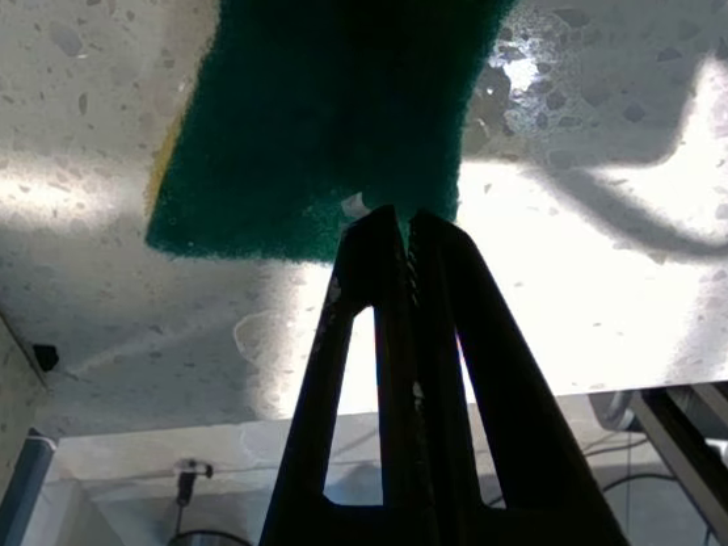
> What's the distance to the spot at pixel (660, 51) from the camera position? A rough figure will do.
about 0.15 m
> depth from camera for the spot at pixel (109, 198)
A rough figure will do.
about 0.17 m
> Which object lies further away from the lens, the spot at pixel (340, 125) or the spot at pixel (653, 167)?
the spot at pixel (653, 167)
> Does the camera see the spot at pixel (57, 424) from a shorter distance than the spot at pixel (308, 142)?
no
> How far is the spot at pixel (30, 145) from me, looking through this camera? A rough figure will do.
about 0.17 m
